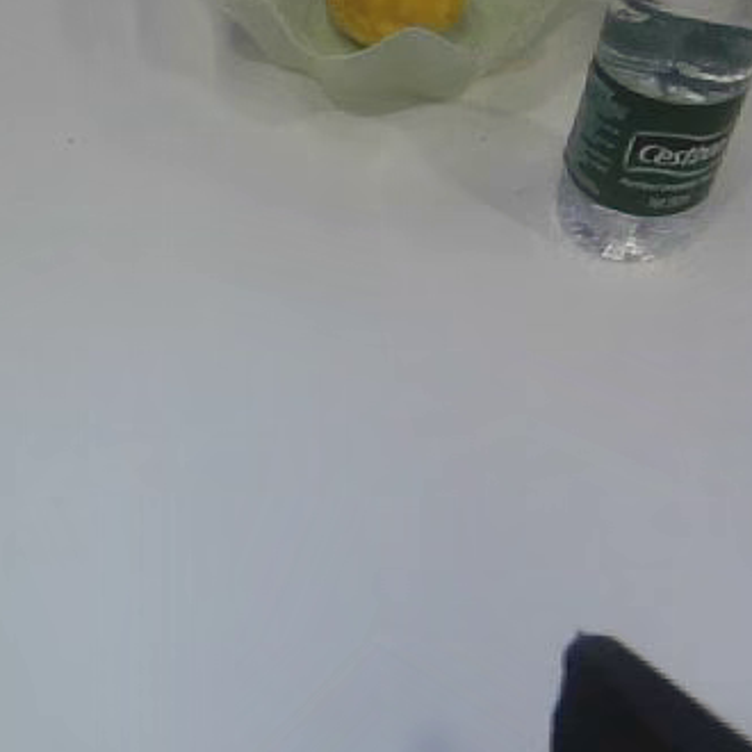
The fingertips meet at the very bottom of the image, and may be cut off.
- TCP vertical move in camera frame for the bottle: up
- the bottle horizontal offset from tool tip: right 15 centimeters
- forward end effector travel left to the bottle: 31 centimeters
